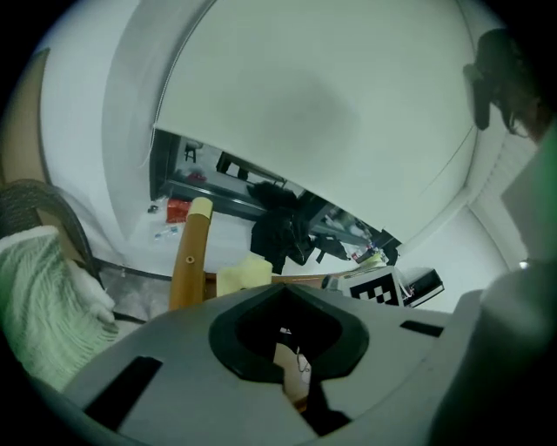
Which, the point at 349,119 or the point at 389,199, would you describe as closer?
the point at 349,119

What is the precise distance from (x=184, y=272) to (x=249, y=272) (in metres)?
0.079

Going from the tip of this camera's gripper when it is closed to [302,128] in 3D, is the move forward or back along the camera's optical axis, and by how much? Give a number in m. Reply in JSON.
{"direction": "forward", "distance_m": 0.281}

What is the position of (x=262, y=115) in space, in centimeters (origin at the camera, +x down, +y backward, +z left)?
(-33.2, -34.0, 6.2)

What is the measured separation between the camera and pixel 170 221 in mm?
474

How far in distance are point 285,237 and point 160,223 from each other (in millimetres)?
597

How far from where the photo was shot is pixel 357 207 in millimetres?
769

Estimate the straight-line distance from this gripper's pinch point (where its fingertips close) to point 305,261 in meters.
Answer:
0.718

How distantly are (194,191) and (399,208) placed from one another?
154.3 cm

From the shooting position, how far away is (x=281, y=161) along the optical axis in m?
0.466

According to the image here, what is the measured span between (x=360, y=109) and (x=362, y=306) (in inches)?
23.84

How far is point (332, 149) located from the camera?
0.466m

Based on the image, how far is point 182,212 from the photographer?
53.3 centimetres

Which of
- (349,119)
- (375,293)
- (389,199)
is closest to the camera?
(375,293)

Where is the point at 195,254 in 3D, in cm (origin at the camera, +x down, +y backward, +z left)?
(3.2, -11.4, 8.6)

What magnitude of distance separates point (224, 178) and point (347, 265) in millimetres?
1254

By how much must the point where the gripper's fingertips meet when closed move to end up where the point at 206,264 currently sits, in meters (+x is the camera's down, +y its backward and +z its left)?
(0.115, -0.362, 0.311)

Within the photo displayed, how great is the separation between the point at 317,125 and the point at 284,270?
0.677 meters

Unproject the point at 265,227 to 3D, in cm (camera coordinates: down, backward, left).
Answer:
(2.8, -68.3, 8.6)

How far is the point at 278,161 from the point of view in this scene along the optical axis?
46.4 centimetres

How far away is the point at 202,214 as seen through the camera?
0.134 meters

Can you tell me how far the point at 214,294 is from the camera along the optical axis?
19.8 centimetres

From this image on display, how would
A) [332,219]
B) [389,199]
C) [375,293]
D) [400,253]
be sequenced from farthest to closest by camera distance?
[400,253] → [332,219] → [389,199] → [375,293]

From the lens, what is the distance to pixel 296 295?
90 mm

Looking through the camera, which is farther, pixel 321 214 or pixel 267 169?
pixel 321 214

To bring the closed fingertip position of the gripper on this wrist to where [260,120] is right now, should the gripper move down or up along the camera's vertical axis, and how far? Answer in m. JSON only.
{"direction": "up", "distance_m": 0.374}

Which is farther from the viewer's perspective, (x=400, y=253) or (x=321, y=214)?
(x=400, y=253)
